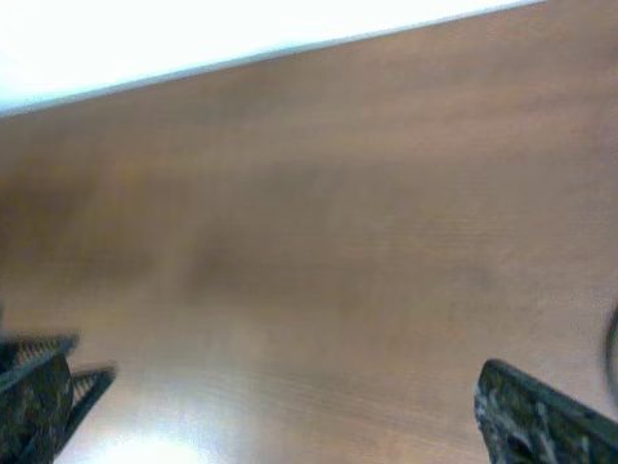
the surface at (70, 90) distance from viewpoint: 0.64 metres.
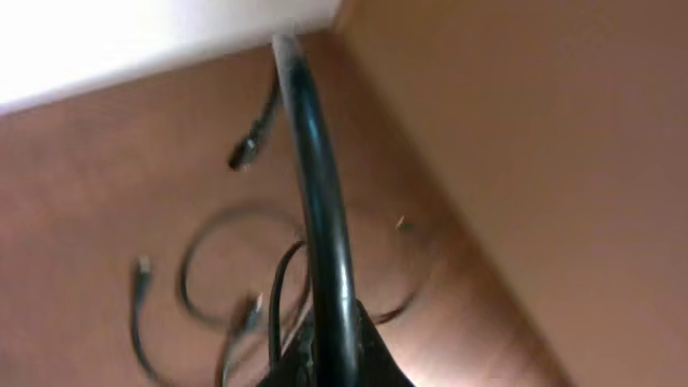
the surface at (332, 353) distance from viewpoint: 0.06 metres.
